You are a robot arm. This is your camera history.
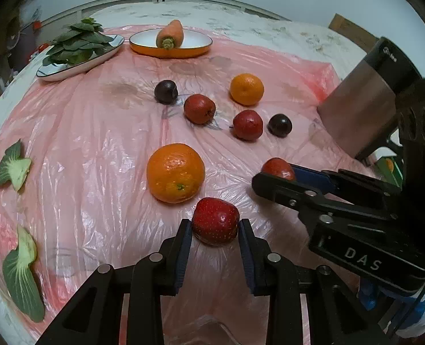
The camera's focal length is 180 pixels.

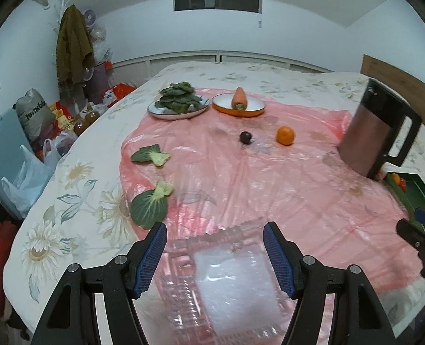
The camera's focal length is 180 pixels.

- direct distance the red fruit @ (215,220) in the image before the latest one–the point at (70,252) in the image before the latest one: 11.1 cm
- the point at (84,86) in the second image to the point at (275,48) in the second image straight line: 214.0 cm
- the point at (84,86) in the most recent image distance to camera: 134.7 cm
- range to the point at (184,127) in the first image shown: 17.1 cm
